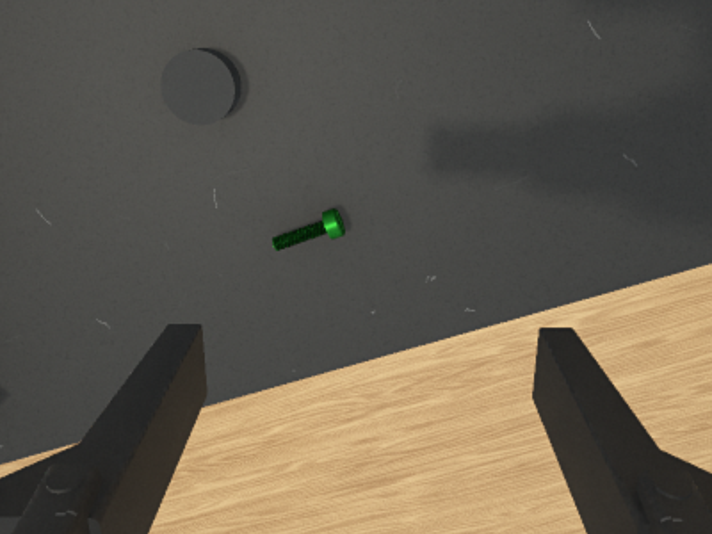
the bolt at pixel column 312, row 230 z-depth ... 32 centimeters
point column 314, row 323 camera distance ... 36 centimeters
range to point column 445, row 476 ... 130 centimeters
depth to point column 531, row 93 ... 30 centimeters
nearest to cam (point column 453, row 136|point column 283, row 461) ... Point column 453, row 136
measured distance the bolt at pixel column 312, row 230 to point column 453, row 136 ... 9 centimeters
